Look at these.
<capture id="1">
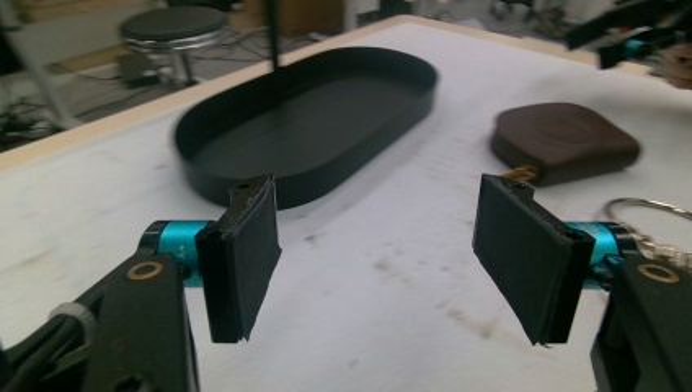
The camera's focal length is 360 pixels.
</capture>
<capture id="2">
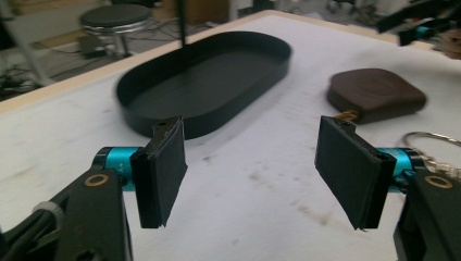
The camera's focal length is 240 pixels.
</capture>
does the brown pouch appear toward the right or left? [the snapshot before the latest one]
right
